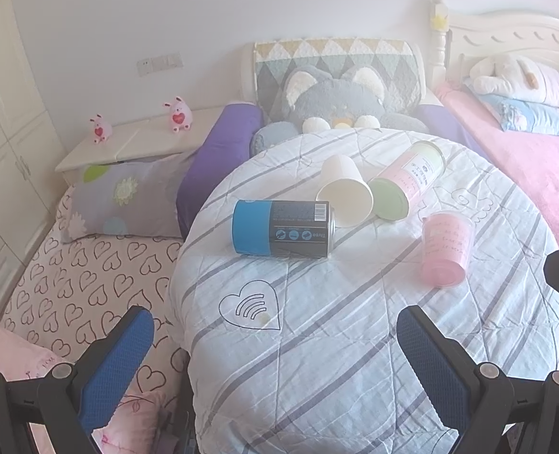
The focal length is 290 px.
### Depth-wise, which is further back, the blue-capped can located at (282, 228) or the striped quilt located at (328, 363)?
blue-capped can

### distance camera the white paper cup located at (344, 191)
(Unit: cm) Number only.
35.5

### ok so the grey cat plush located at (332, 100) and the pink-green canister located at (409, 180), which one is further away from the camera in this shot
grey cat plush

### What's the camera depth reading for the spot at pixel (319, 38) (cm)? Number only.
106.4

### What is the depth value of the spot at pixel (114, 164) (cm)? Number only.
117.8

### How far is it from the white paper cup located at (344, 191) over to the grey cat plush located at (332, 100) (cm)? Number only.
73.6

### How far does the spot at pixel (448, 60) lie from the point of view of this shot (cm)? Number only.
103.6

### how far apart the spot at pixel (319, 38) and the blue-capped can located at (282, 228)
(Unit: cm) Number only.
110.7

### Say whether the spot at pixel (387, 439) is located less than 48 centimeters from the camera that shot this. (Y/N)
Y

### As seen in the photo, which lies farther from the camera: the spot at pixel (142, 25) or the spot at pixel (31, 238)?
spot at pixel (31, 238)

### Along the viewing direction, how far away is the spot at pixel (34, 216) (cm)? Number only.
138.3

